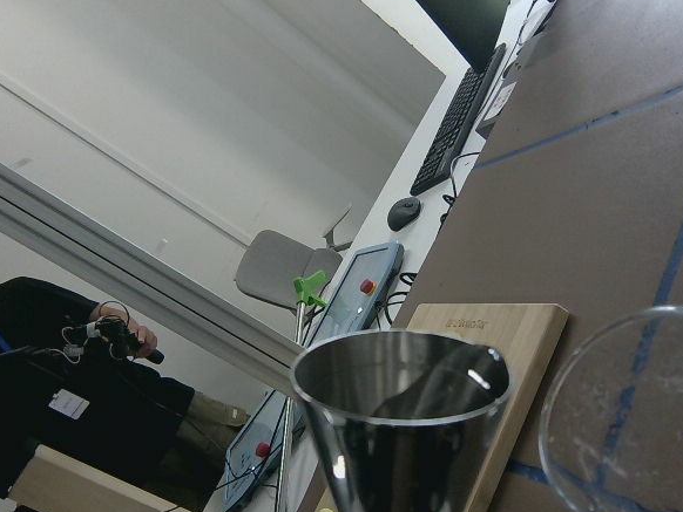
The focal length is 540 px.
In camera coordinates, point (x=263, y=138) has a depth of 273 centimetres.
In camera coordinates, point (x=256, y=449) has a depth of 113 centimetres.
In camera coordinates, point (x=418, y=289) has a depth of 74 centimetres.
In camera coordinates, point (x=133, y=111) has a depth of 251 centimetres.
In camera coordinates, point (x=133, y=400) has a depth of 152 centimetres.
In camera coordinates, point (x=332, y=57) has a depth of 254 centimetres.
